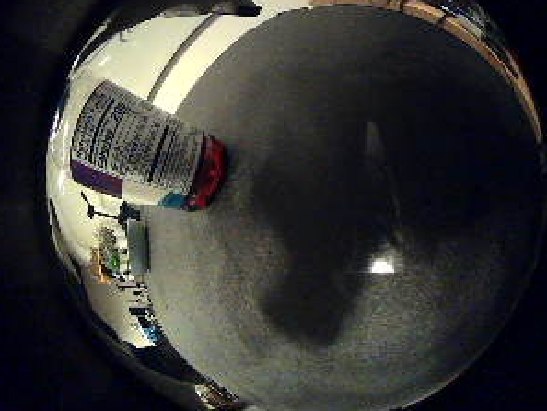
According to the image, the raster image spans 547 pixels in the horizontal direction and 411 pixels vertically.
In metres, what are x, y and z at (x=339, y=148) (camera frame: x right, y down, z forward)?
(0.030, -0.025, 0.056)

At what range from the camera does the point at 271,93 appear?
0.294 feet

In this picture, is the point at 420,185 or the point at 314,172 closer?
the point at 420,185

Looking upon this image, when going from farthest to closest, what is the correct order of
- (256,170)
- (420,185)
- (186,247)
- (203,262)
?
1. (186,247)
2. (203,262)
3. (256,170)
4. (420,185)

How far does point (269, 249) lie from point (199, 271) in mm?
86

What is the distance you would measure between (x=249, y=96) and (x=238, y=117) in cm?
2.4

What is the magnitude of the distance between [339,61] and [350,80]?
0.025 metres

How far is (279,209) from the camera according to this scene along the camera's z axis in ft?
0.240

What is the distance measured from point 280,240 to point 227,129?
11.0 cm

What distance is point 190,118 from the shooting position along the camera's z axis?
226mm

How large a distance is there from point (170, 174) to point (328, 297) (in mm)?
99

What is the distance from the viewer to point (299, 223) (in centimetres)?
6.5

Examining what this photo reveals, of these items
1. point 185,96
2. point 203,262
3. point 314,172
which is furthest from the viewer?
point 185,96

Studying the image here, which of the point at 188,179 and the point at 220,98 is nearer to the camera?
the point at 188,179

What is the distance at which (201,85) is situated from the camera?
0.901ft

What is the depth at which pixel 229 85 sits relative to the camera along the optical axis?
14.7 cm

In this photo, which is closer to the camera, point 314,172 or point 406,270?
point 406,270

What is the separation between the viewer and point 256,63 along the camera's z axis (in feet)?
0.387

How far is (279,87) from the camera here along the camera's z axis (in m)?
0.086

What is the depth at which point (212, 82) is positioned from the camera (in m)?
0.212

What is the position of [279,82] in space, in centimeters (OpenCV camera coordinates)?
(0.1, -9.9, 8.7)

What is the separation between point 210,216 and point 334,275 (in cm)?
9.7

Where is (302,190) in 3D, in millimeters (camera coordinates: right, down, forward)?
(14, -7, 66)
